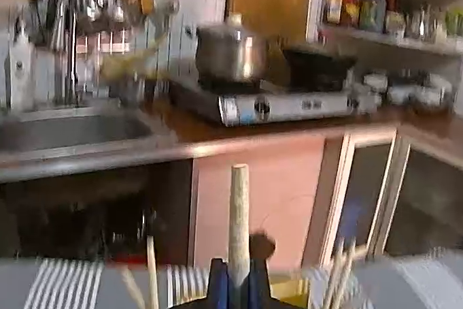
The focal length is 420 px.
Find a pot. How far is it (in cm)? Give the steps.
Location: (230, 53)
Endpoints: (196, 49), (266, 54)
Span in the image = √((266 − 196)² + (54 − 49)²) = 70 px
Physical span ≈ 22.6 cm
Depth = focal length × physical span / span in the image = 420 × 22.6 / 70 = 135.6 cm
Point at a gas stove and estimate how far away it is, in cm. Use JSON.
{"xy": [219, 102], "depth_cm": 117.9}
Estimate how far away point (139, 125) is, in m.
1.19
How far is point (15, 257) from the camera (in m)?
1.34
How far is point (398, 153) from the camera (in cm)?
158.6
